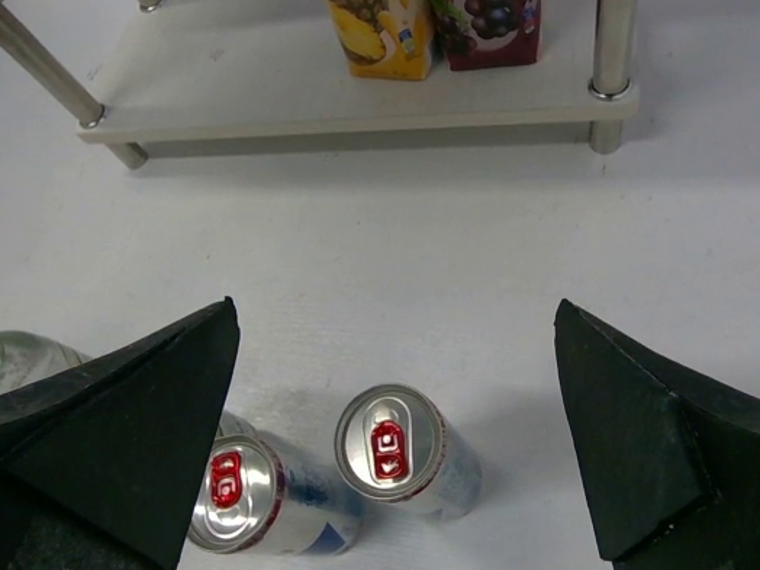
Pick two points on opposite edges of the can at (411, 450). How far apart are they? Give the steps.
Real size ≈ 4.7 cm
Opposite edges: (396, 503), (427, 398)
Apparent size = √((427 - 396)² + (503 - 398)²) = 109 px
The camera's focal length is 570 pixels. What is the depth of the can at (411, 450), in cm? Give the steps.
Distance = focal length × real size / apparent size = 570 × 4.7 / 109 = 24.6 cm
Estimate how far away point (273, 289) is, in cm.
47.2
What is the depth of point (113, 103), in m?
0.536
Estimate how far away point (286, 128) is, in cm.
47.5
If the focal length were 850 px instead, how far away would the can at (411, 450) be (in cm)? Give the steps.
Distance = focal length × real size / apparent size = 850 × 4.7 / 109 = 36.7 cm
